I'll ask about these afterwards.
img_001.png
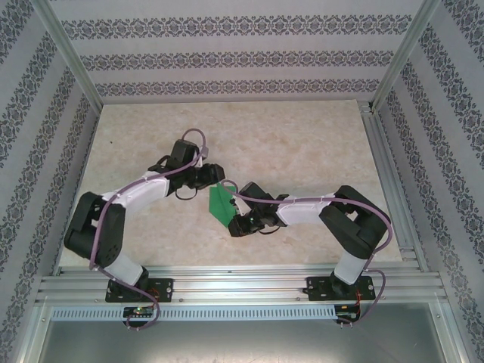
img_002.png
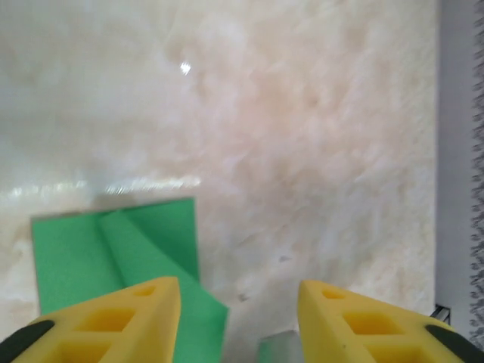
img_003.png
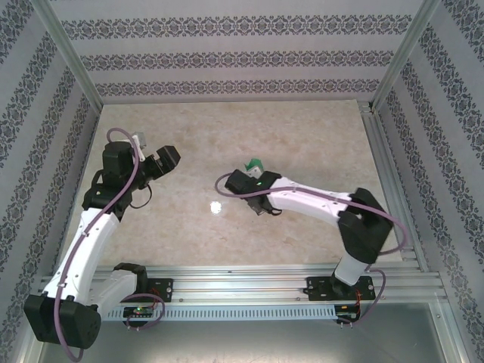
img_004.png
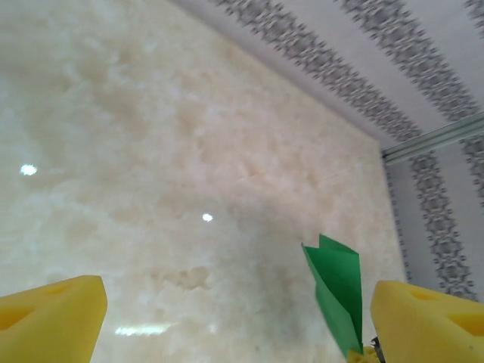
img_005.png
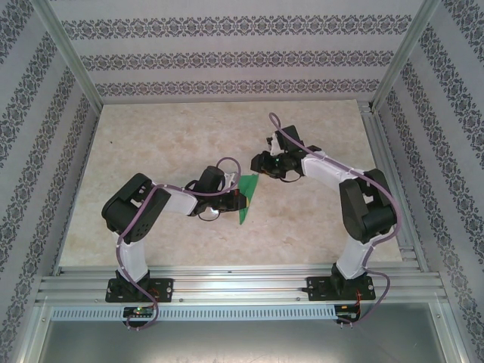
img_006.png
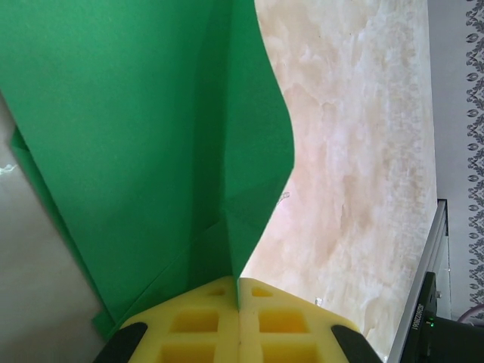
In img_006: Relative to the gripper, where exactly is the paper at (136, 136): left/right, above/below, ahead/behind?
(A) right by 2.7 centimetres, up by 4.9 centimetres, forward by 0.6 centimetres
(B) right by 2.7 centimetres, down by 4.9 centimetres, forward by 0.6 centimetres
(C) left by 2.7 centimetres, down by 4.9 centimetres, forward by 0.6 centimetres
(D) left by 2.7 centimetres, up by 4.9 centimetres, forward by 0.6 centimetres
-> D
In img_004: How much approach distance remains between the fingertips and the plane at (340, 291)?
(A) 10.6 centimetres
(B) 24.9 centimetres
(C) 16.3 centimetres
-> C
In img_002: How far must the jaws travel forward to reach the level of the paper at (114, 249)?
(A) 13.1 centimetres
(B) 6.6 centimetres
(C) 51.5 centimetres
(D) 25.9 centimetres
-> B
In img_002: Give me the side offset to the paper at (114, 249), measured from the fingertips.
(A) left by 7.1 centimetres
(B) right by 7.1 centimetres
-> A
